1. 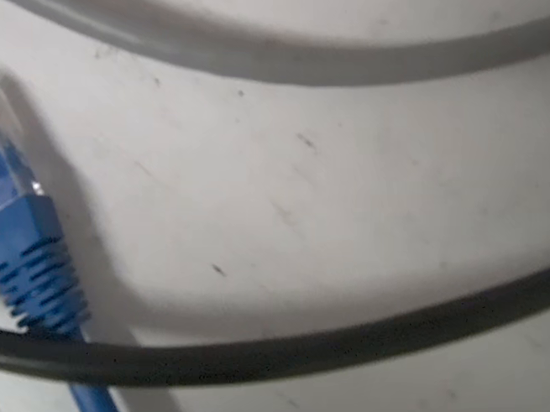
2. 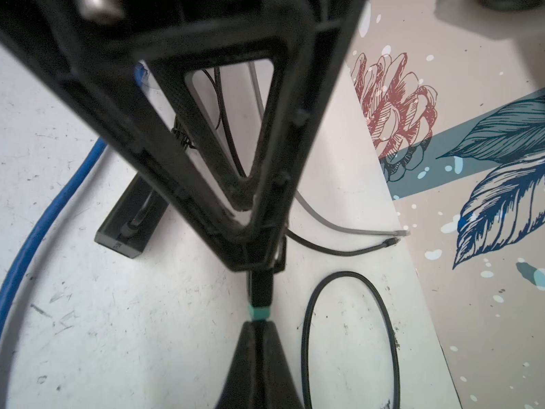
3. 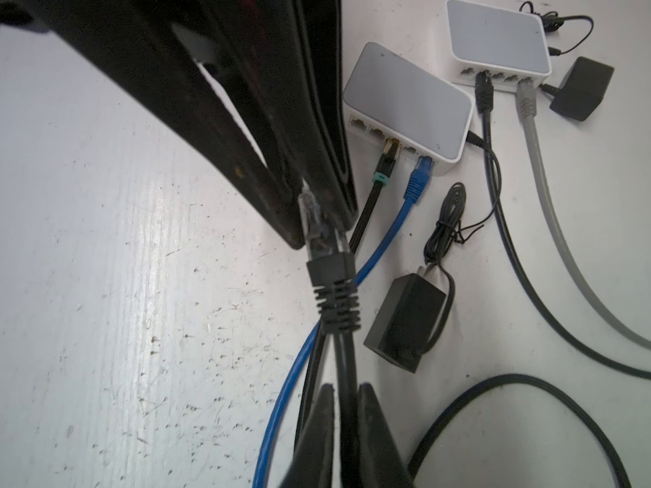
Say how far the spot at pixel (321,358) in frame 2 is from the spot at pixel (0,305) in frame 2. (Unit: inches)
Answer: about 9.8 inches
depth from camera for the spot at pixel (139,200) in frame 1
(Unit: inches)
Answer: about 4.0 inches
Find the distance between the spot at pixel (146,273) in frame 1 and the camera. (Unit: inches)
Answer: about 4.0 inches
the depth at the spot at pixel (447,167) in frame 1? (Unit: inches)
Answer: about 4.4 inches
